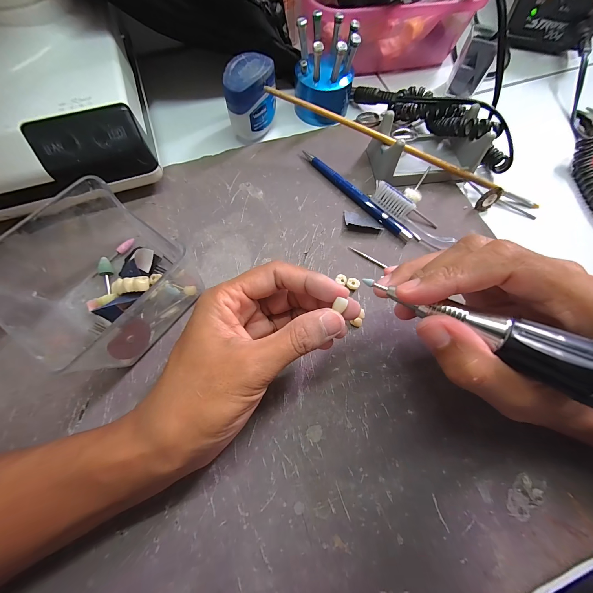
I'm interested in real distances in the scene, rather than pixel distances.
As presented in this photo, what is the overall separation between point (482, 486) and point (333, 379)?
0.119 m

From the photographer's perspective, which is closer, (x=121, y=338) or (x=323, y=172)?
(x=121, y=338)

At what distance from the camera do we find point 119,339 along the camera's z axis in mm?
168

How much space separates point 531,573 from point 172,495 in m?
0.226

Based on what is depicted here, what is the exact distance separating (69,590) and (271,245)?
0.254m

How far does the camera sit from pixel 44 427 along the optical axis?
0.575ft

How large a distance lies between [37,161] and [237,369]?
0.219 m

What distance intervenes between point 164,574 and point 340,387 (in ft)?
0.500

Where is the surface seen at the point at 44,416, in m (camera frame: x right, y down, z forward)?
(-0.175, 0.083, 0.177)

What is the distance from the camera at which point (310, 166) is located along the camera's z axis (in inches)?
10.04

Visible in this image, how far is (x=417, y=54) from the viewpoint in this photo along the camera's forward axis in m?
0.302

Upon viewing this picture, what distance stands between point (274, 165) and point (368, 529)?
0.990 feet

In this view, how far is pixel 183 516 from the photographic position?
0.526 feet

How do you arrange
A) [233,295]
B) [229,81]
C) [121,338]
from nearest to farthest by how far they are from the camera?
[233,295]
[121,338]
[229,81]

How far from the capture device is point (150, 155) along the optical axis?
0.213m

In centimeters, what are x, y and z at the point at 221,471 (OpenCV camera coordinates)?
(-5.0, 11.6, 16.9)

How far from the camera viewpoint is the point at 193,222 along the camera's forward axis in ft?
0.762

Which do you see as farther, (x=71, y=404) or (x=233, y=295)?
(x=71, y=404)

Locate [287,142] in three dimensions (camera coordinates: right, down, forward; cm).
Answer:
(-1.0, -16.1, 26.6)

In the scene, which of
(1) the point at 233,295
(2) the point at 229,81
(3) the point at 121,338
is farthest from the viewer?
(2) the point at 229,81

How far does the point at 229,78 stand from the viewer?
0.218 meters

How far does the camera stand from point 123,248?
210 mm

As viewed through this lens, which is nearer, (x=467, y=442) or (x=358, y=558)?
(x=358, y=558)
